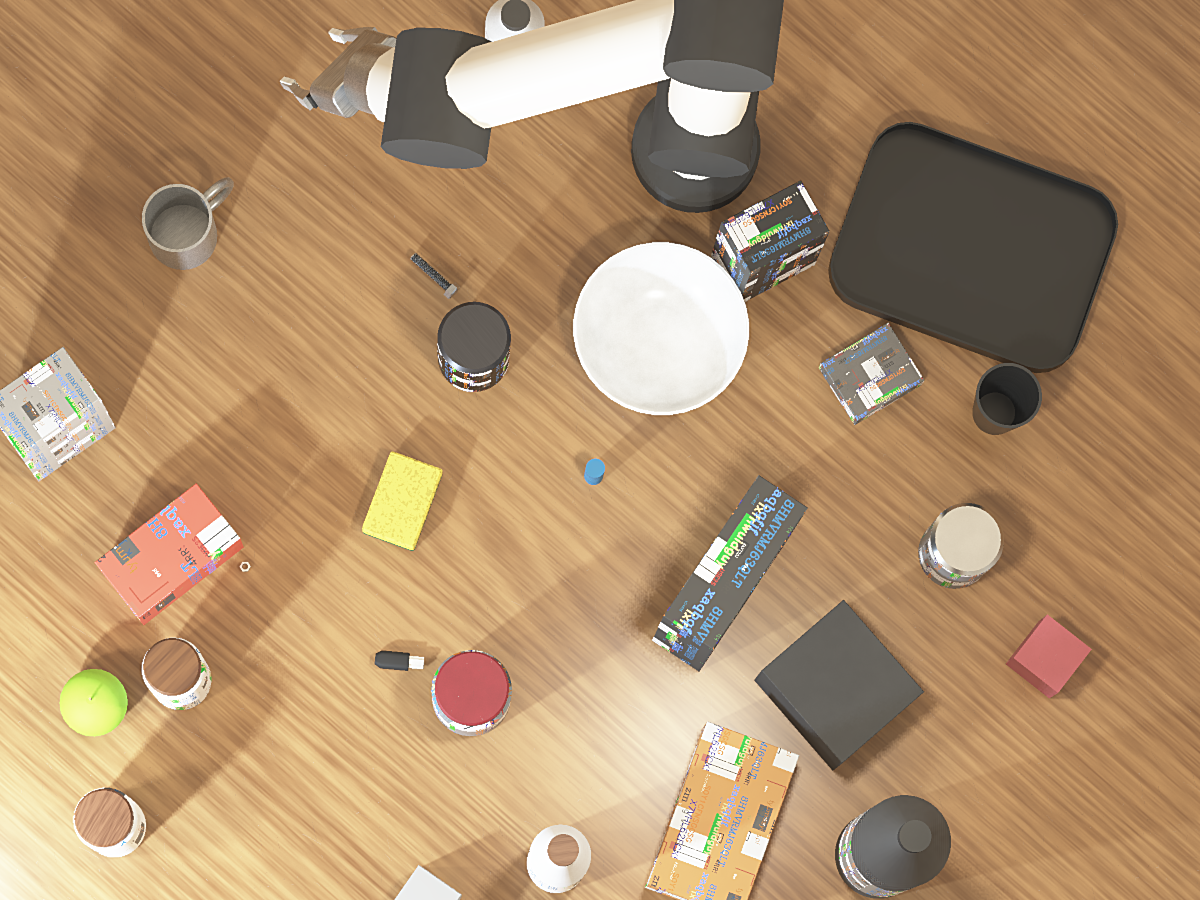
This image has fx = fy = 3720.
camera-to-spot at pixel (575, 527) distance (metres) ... 3.82
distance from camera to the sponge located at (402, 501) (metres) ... 3.79
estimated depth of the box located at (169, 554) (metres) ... 3.73
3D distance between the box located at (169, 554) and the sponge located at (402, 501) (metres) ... 0.24
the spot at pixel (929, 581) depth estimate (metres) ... 3.82
